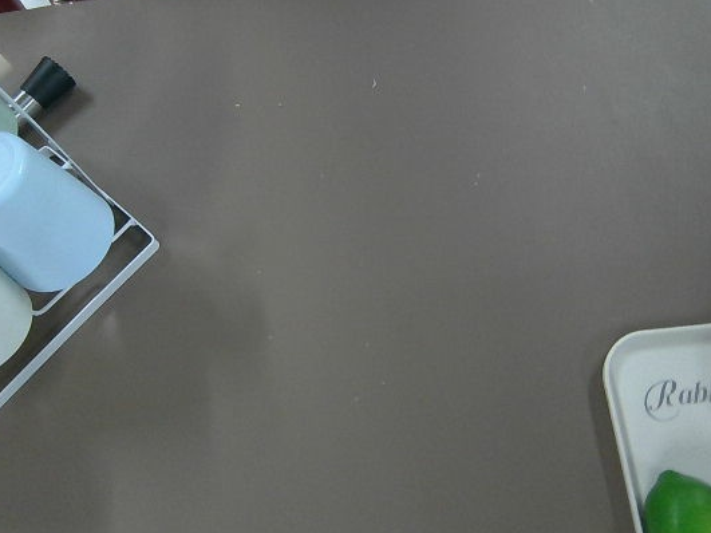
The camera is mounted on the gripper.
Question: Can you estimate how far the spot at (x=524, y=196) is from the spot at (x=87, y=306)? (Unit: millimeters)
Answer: ~350 mm

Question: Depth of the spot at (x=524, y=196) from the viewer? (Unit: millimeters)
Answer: ~503 mm

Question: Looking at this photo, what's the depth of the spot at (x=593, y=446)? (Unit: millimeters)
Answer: ~443 mm

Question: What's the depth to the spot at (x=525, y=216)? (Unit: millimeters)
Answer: ~498 mm

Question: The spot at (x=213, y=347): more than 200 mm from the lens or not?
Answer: yes

